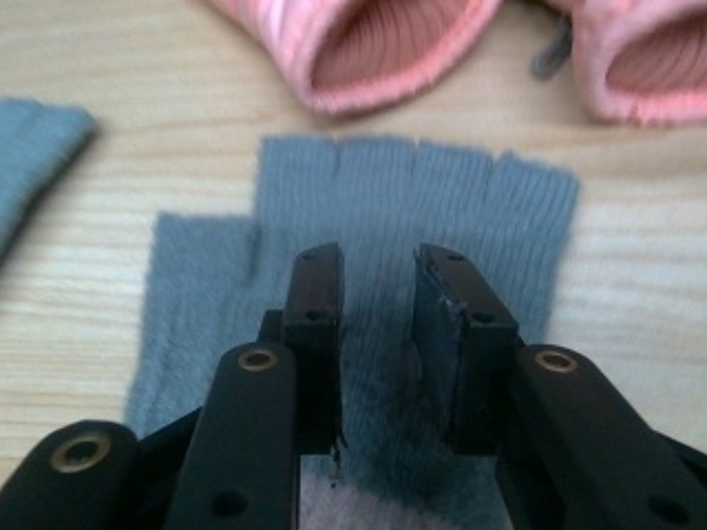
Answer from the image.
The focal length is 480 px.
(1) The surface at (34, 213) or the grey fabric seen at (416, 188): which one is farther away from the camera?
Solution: surface at (34, 213)
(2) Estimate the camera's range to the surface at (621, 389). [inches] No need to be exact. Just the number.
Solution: 5
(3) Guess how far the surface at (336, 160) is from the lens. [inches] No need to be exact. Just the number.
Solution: 6
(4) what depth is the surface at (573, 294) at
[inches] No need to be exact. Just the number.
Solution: 5
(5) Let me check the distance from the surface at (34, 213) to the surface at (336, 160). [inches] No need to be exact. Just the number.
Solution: 4
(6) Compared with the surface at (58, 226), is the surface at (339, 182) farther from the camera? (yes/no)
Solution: No
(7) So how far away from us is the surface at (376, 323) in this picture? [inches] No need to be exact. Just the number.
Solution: 4
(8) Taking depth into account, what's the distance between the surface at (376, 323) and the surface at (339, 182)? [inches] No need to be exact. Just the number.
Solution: 2
